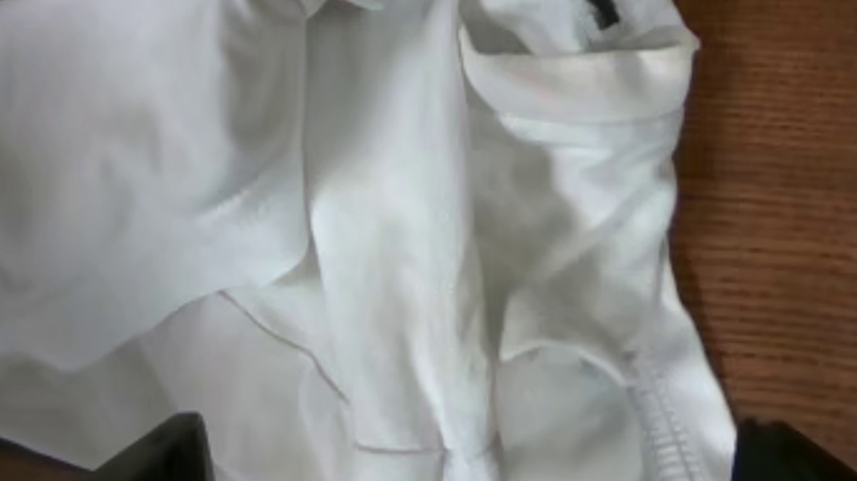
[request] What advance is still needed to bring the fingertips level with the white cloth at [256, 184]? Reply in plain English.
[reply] I'd say 88 mm.
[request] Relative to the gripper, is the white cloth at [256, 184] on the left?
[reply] yes
